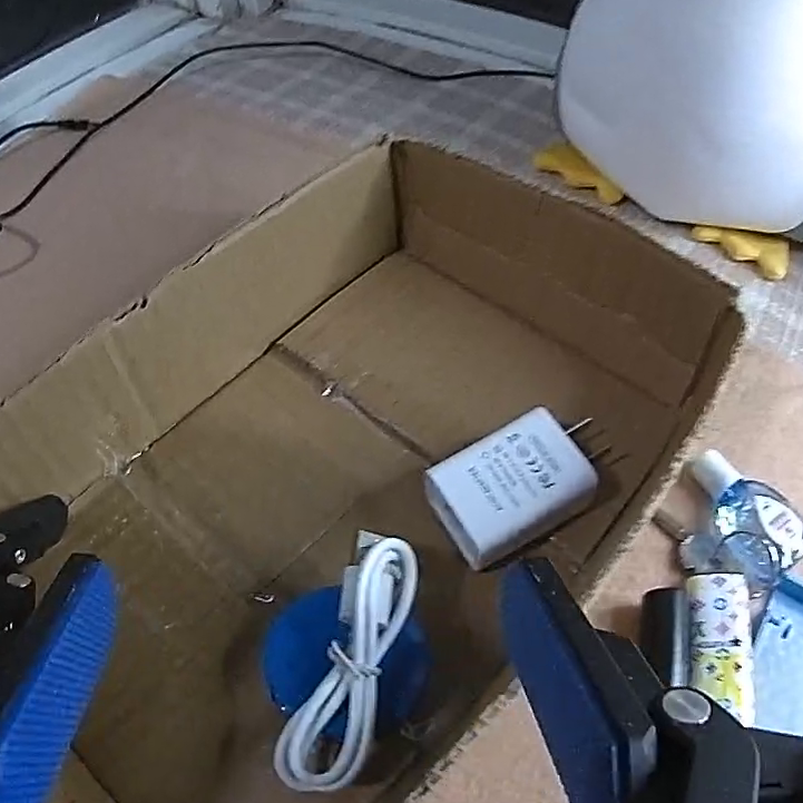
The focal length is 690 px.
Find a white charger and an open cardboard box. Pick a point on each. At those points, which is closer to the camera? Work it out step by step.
White charger: at (512, 488), depth ≈ 20.9 cm
Open cardboard box: at (527, 215), depth ≈ 25.6 cm
Comparison: 20.9 < 25.6
Answer: white charger
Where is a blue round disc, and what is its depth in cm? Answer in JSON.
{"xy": [293, 655], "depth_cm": 19.2}
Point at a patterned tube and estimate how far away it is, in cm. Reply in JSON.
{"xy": [718, 644], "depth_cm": 18.0}
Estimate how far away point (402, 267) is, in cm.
31.1
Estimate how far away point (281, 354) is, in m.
0.289
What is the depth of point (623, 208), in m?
0.334
